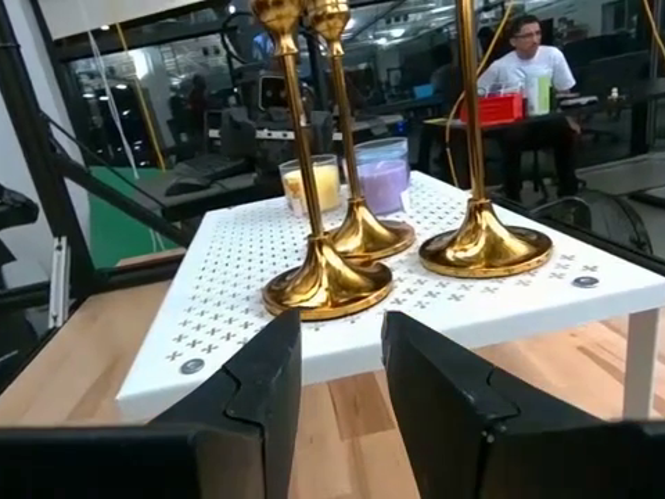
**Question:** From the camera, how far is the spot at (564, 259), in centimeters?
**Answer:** It's about 22.5 centimeters away.

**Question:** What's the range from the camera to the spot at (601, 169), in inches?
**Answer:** Approximately 157.3 inches.

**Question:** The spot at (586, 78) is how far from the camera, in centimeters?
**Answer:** Roughly 250.4 centimeters from the viewpoint.

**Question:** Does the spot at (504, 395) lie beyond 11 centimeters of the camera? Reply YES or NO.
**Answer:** NO

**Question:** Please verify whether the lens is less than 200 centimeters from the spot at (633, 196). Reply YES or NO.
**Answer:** NO

